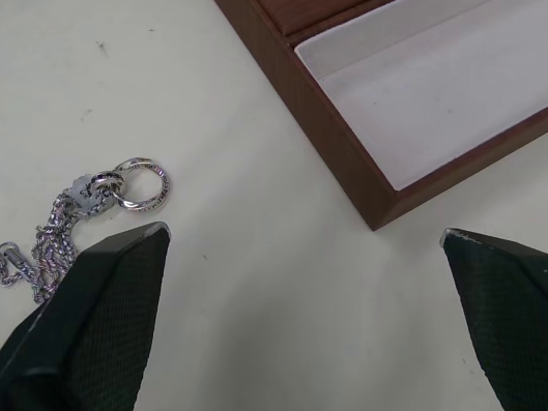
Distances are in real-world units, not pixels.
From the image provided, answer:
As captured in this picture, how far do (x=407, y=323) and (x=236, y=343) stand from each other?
5.4cm

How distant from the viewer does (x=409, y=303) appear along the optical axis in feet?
0.422

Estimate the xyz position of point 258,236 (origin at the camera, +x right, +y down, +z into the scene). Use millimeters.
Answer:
(-5, 11, 138)

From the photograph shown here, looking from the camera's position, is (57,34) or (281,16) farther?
(57,34)

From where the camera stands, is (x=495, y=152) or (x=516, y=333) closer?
(x=516, y=333)

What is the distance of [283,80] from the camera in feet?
0.479

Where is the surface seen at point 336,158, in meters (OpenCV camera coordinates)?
(0.021, -0.016, 0.137)

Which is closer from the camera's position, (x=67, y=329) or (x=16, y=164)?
(x=67, y=329)

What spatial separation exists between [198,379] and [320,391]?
0.037 m

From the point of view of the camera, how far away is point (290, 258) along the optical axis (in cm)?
13.6

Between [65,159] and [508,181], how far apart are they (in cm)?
16.3

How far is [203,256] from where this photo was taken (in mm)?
135

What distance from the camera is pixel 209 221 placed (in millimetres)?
140

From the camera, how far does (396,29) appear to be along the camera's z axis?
154 mm

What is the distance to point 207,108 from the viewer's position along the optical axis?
15.7 centimetres

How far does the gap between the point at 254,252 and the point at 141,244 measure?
0.186 ft

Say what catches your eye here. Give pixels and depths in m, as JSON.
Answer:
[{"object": "tray", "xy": [381, 114], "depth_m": 0.151}]

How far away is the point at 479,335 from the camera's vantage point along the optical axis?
0.086 m
